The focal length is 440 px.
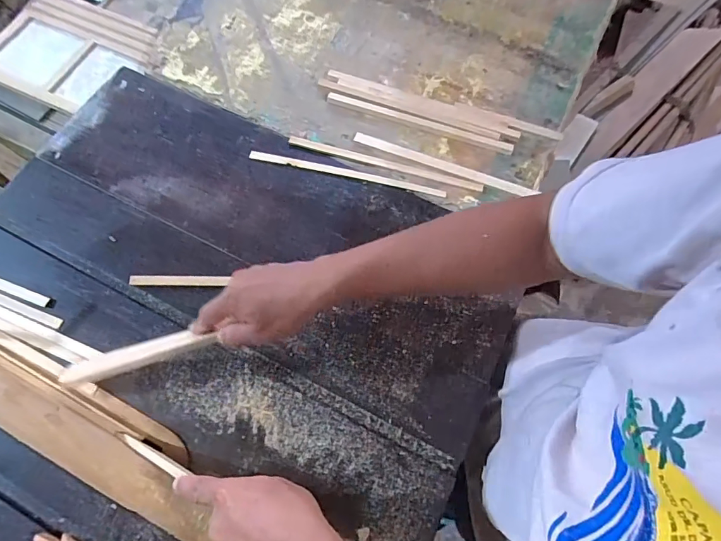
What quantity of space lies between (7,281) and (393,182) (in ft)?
1.868

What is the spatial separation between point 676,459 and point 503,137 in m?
0.581

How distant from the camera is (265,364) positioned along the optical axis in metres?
0.563

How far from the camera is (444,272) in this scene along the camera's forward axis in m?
0.421

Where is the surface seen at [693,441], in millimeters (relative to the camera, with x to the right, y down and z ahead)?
(173, 89, 238)

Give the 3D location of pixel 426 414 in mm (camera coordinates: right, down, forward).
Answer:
(82, 181, 555)

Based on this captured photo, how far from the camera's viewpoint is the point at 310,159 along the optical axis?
687 millimetres

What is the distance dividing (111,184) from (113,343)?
254mm

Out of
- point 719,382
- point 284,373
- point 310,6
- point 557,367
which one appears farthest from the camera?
point 310,6

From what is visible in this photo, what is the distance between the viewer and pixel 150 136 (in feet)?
2.249

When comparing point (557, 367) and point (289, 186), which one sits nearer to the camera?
point (557, 367)

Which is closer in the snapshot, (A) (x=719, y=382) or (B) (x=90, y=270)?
(A) (x=719, y=382)

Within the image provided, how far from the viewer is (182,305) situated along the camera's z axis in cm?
58.9

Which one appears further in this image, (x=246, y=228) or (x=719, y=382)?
(x=246, y=228)

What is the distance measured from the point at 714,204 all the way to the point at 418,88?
57.6 centimetres

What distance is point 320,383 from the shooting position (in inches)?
22.13

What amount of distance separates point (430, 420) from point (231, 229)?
1.252 feet

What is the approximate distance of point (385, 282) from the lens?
1.405ft

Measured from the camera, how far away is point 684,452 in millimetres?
241

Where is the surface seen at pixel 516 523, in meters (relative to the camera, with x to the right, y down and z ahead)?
(0.151, 0.247, 0.436)

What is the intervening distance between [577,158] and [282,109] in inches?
46.75

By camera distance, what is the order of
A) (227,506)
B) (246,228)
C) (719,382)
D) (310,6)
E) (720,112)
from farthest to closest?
(720,112) → (310,6) → (246,228) → (227,506) → (719,382)

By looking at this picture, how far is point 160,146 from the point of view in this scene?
0.679 m
